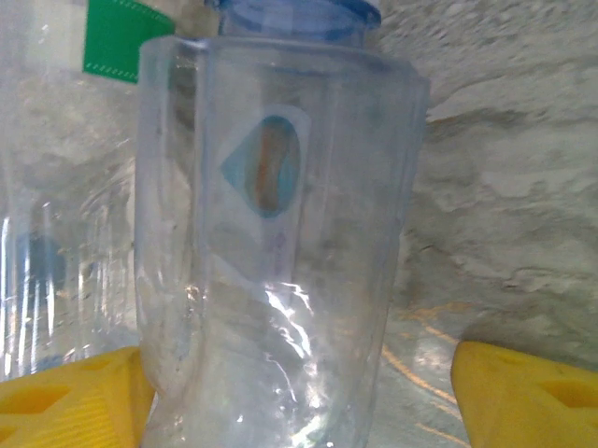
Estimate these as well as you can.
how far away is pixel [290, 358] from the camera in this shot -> 9.7 centimetres
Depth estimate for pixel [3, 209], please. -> 18.7 centimetres
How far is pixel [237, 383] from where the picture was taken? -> 9.6 centimetres
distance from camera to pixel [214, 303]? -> 9.8 centimetres
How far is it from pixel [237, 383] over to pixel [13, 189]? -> 16.9 centimetres
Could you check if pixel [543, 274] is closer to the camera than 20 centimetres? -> yep
